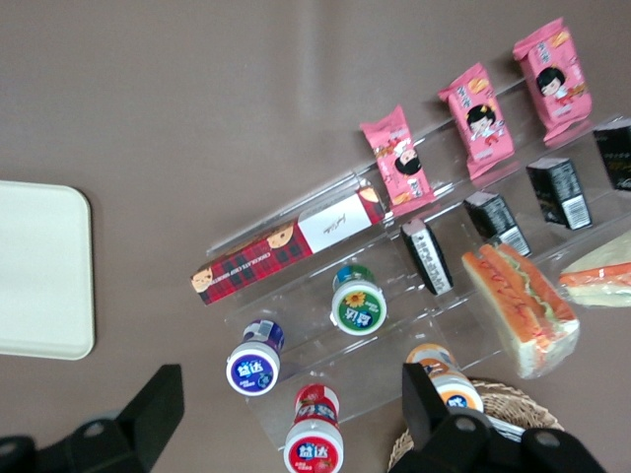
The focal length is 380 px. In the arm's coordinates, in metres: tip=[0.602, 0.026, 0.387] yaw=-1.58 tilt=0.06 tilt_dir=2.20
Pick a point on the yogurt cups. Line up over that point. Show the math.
Yogurt cups: at (357, 306)
Going straight down, the gripper lands at: (324, 243)
Offset right in the picture ~ 0.034 m
Offset up in the picture ~ -0.055 m
Picture right, in the arm's axes = (cos(yaw), sin(yaw)) = (cos(-1.58), sin(-1.58)) = (-0.009, -1.000)
Picture up, in the arm's axes = (-sin(yaw), cos(yaw)) = (1.000, -0.009)
Move = offset right * picture right + offset up * picture up = 0.034 * (-0.009, -1.000) + (-0.055) * (1.000, -0.009) = (-0.055, -0.034) m
Goal = tip + move = (0.602, 0.026) + (-0.055, -0.034) = (0.547, -0.008) m
Length of the move = sqrt((-0.055)**2 + (-0.034)**2) = 0.065 m
Lined up already (within 0.02 m)? 0.065 >= 0.02, so no
